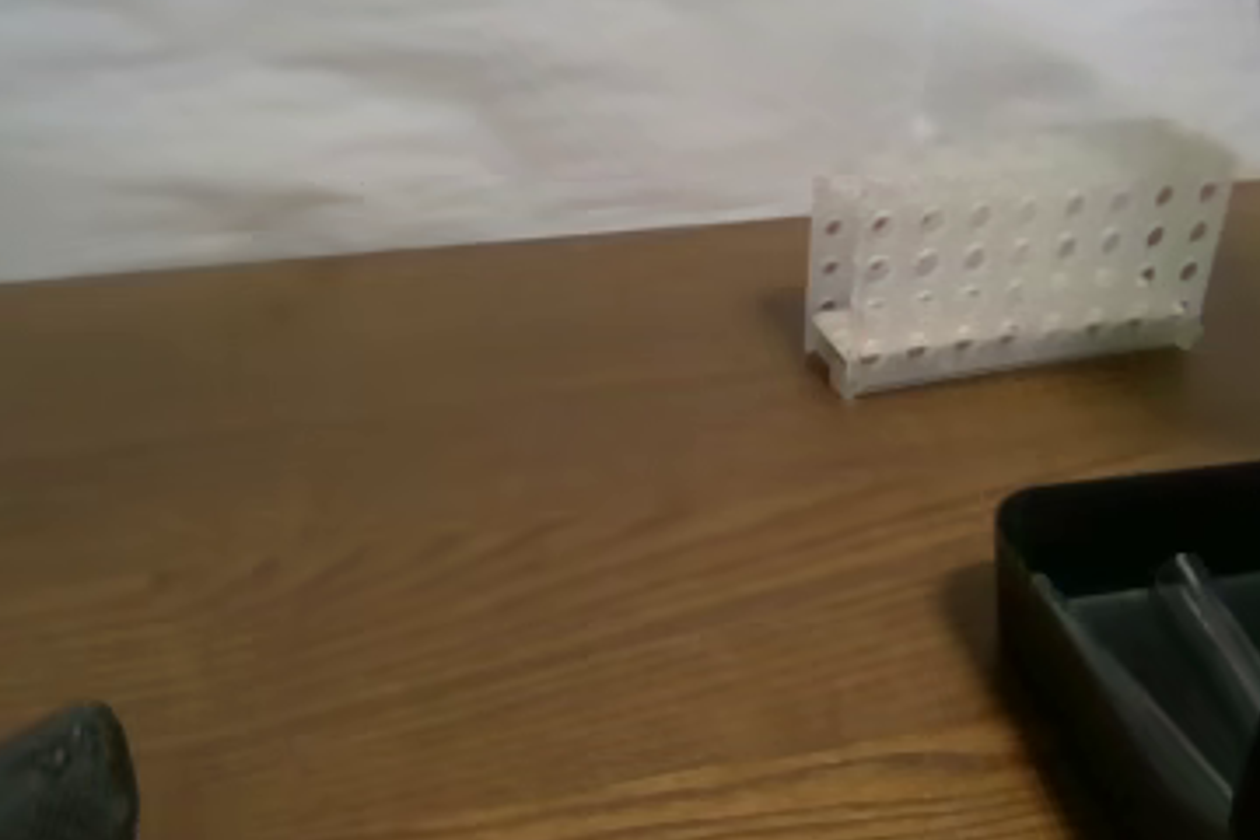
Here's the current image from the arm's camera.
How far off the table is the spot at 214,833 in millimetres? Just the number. 0
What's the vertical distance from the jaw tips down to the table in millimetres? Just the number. 177
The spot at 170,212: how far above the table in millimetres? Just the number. 32
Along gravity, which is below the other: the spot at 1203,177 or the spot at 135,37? spot at 1203,177
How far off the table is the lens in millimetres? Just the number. 256
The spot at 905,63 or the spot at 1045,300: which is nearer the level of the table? spot at 1045,300
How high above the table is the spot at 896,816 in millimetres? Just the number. 0
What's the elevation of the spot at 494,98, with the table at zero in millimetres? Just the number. 82
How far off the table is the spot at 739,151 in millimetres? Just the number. 43
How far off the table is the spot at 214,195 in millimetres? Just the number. 40
